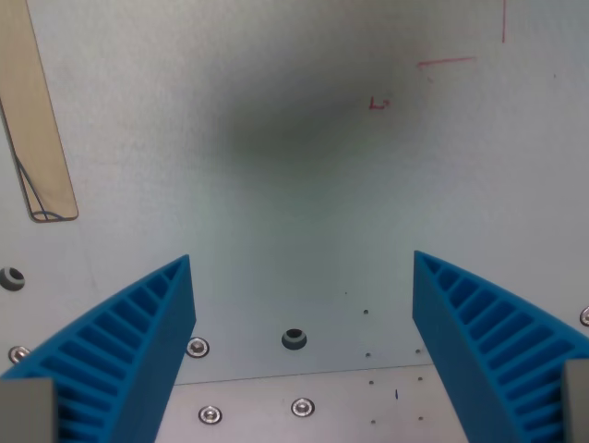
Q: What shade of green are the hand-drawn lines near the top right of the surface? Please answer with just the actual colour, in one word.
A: Red
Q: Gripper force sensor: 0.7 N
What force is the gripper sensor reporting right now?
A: The gripper force sensor reads 0.7 N.
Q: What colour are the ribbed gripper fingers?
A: The ribbed gripper fingers are blue.
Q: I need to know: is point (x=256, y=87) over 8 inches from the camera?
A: yep
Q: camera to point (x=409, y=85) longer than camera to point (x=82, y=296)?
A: nope
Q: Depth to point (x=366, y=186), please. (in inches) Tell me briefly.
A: It's 11.5 inches away.
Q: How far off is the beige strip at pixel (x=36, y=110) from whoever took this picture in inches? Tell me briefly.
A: Its depth is about 10.7 inches.
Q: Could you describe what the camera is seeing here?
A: The view looks down on a scuffed grey surface with bolts, small holes and a few red marks. Two ribbed gripper fingers reach in from the lower corners. A flat strip that looks like wood lies at the upper left.
